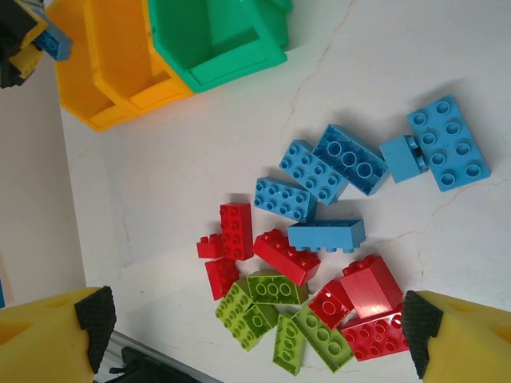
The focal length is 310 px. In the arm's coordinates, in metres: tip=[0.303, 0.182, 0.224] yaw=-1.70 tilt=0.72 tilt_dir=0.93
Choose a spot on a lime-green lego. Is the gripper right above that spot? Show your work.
Lime-green lego: pixel (329, 342)
Where the gripper would land: (410, 205)
Offset right in the picture ≈ -0.062 m
Offset up in the picture ≈ -0.145 m
Picture right, in the arm's axes = (cos(yaw), sin(yaw)) = (cos(-1.70), sin(-1.70)) = (-0.129, -0.992)
Picture up, in the arm's axes = (-sin(yaw), cos(yaw)) = (0.992, -0.129)
Move = offset right · picture right + offset up · picture up = -0.062 · (-0.129, -0.992) + (-0.145) · (0.992, -0.129) = (-0.136, 0.080) m
Target = tip + move = (0.303, 0.182) + (-0.136, 0.080) = (0.167, 0.262) m
Length of the move = √((-0.136)² + 0.080²) = 0.158 m
Lined up (within 0.02 m)? 0.158 ≥ 0.02, so no
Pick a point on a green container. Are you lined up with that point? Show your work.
Green container: pixel (215, 41)
Where the gripper would land: (410, 205)
Offset right in the picture ≈ -0.216 m
Offset up in the picture ≈ 0.168 m
Picture right, in the arm's axes = (cos(yaw), sin(yaw)) = (cos(-1.70), sin(-1.70)) = (-0.129, -0.992)
Picture up, in the arm's axes = (-sin(yaw), cos(yaw)) = (0.992, -0.129)
Move = offset right · picture right + offset up · picture up = -0.216 · (-0.129, -0.992) + 0.168 · (0.992, -0.129) = (0.195, 0.193) m
Target = tip + move = (0.303, 0.182) + (0.195, 0.193) = (0.498, 0.375) m
Length of the move = √(0.195² + 0.193²) = 0.274 m
Lined up (within 0.02 m)? 0.274 ≥ 0.02, so no
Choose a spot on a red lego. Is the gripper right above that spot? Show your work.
Red lego: pixel (293, 263)
Where the gripper would land: (410, 205)
Offset right in the picture ≈ -0.094 m
Offset up in the picture ≈ -0.064 m
Picture right, in the arm's axes = (cos(yaw), sin(yaw)) = (cos(-1.70), sin(-1.70)) = (-0.129, -0.992)
Picture up, in the arm's axes = (-sin(yaw), cos(yaw)) = (0.992, -0.129)
Move = offset right · picture right + offset up · picture up = -0.094 · (-0.129, -0.992) + (-0.064) · (0.992, -0.129) = (-0.051, 0.102) m
Target = tip + move = (0.303, 0.182) + (-0.051, 0.102) = (0.252, 0.284) m
Length of the move = √((-0.051)² + 0.102²) = 0.114 m
Lined up (within 0.02 m)? 0.114 ≥ 0.02, so no
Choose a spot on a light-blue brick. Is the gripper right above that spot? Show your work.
Light-blue brick: pixel (279, 197)
Where the gripper would land: (410, 205)
Offset right in the picture ≈ -0.118 m
Offset up in the picture ≈ -0.003 m
Picture right, in the arm's axes = (cos(yaw), sin(yaw)) = (cos(-1.70), sin(-1.70)) = (-0.129, -0.992)
Picture up, in the arm's axes = (-sin(yaw), cos(yaw)) = (0.992, -0.129)
Move = offset right · picture right + offset up · picture up = -0.118 · (-0.129, -0.992) + (-0.003) · (0.992, -0.129) = (0.012, 0.117) m
Target = tip + move = (0.303, 0.182) + (0.012, 0.117) = (0.315, 0.299) m
Length of the move = √(0.012² + 0.117²) = 0.118 m
Lined up (within 0.02 m)? 0.118 ≥ 0.02, so no
